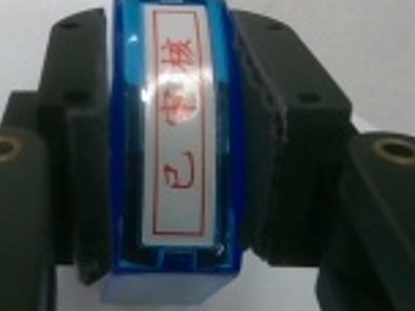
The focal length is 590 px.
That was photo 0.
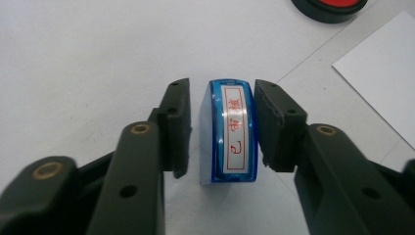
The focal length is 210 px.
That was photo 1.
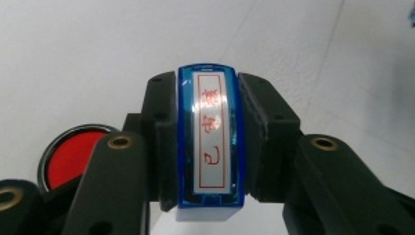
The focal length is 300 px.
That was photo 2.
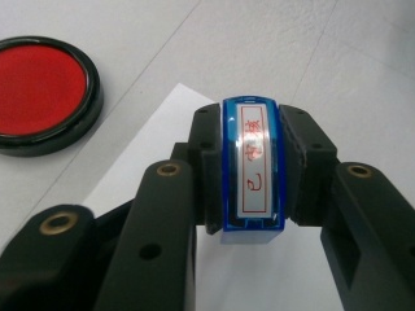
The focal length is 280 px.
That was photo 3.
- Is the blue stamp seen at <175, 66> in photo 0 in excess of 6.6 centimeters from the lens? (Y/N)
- Y
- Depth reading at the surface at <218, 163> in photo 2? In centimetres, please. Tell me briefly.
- Approximately 9.0 centimeters.
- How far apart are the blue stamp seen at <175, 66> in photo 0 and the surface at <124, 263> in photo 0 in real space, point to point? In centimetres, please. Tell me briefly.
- Around 3.1 centimeters.
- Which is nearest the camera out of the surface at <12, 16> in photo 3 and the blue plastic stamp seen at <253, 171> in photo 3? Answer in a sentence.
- That's the blue plastic stamp seen at <253, 171> in photo 3.
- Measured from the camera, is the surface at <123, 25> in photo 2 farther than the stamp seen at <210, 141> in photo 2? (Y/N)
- Y
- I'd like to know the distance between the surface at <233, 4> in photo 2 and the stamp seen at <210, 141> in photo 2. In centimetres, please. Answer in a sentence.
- My estimate is 28.1 centimeters.
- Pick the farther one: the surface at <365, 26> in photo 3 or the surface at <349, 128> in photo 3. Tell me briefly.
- the surface at <365, 26> in photo 3
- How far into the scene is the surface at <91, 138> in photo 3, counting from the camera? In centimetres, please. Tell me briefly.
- 15.7 centimeters.
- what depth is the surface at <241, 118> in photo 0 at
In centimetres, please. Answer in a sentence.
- It's roughly 9.4 centimeters from the lens.
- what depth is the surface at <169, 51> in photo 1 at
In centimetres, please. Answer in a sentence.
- I'd estimate 16.2 centimeters.
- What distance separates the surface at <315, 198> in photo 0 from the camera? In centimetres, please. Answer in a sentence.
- It's about 8.9 centimeters away.
